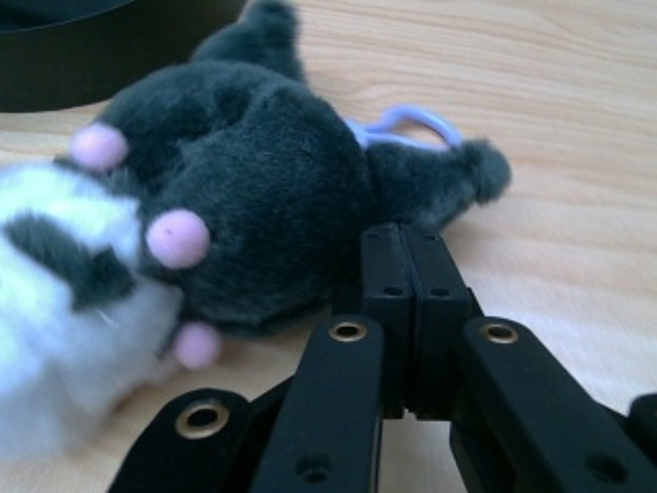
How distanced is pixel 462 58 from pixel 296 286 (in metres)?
0.13

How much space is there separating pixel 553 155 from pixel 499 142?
0.02 metres

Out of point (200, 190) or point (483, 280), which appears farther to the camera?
point (483, 280)

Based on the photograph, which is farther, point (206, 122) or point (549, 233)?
point (549, 233)

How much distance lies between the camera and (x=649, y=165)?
14.3cm

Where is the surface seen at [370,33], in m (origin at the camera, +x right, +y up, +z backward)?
(0.018, 0.091, -0.189)

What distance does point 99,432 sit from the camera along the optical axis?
4.19 inches

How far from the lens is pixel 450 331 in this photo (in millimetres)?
73

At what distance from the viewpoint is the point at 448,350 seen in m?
0.07

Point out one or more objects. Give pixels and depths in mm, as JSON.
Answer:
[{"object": "plush toy", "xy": [235, 175], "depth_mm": 89}]

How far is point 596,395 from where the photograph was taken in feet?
0.34

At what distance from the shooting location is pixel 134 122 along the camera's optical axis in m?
0.10

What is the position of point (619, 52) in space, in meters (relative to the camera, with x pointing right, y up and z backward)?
(0.121, 0.081, -0.177)

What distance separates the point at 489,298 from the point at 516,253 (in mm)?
18

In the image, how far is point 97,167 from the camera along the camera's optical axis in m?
0.09

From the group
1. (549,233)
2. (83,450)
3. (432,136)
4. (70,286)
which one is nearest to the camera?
(70,286)

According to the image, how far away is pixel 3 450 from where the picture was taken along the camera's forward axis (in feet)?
0.30

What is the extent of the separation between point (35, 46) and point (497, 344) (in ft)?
0.54
